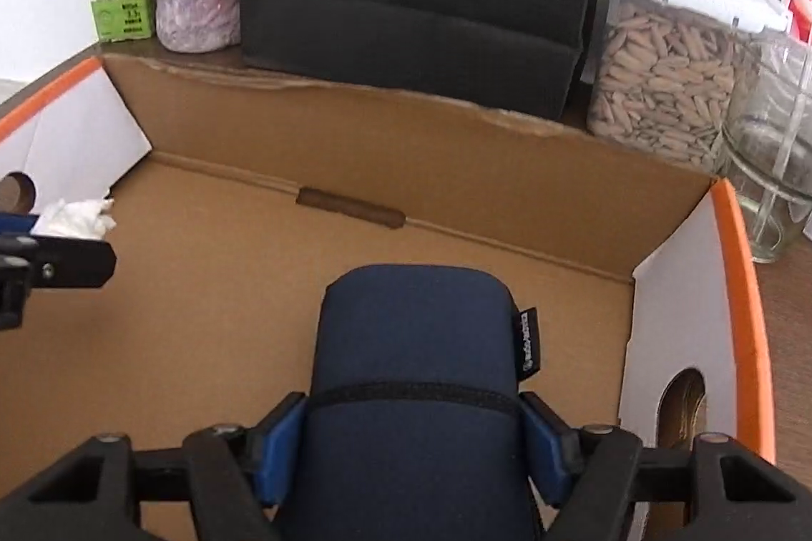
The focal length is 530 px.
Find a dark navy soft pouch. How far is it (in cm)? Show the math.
Position in the image: (416, 356)
Endpoints: (304, 406), (519, 410)
Size in the image = sqrt((519 - 304)^2 + (410 - 406)^2) = 215 px
Real size: about 5.5 cm
Depth = focal length * real size / size in the image = 530 * 5.5 / 215 = 13.6 cm
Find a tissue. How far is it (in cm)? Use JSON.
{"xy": [76, 220], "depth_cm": 17.8}
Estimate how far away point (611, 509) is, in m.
0.067
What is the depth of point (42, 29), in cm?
62.9
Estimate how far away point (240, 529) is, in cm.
6.2
